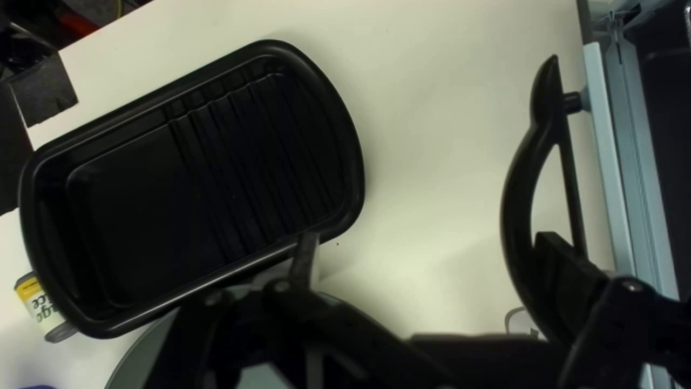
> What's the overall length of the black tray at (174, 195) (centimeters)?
about 25.8 cm
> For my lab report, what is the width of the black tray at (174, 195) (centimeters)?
about 15.2 cm
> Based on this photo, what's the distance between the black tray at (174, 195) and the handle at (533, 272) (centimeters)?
about 26.7 cm
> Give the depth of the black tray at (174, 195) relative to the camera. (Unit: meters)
about 0.317 m
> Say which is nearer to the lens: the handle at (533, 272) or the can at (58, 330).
the handle
